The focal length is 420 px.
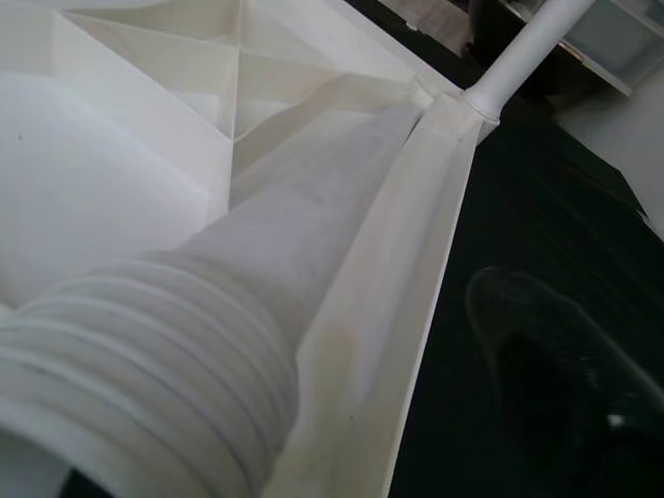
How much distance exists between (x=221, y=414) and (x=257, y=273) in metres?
0.040

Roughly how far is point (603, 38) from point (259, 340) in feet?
3.395

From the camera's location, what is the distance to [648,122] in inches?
29.87

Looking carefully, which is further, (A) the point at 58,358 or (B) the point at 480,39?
(B) the point at 480,39

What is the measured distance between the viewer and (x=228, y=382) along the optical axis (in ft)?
0.256

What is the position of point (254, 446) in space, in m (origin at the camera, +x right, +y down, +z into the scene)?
(-0.014, 0.038, 0.078)

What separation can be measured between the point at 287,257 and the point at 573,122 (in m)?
0.956

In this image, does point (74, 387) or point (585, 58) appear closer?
point (74, 387)

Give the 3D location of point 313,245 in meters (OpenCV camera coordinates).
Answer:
(-0.006, 0.000, 0.132)

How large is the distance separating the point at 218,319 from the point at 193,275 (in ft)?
0.040

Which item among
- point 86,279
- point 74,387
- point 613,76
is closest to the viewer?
point 74,387

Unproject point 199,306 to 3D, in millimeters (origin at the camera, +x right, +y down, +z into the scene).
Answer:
(-26, 12, 84)

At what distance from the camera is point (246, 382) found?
8.1 centimetres

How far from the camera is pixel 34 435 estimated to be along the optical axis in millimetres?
57

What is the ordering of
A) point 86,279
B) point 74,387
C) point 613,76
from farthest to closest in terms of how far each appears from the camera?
point 613,76 > point 86,279 > point 74,387

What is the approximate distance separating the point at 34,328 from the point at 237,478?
0.045 m

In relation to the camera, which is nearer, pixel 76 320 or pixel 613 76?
pixel 76 320

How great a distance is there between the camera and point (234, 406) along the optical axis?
7.6cm

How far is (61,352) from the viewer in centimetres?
6.9

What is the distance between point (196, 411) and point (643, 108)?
97.1cm

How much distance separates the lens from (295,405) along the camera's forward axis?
101mm

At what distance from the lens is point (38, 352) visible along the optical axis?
69mm

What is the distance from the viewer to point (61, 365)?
6.6cm
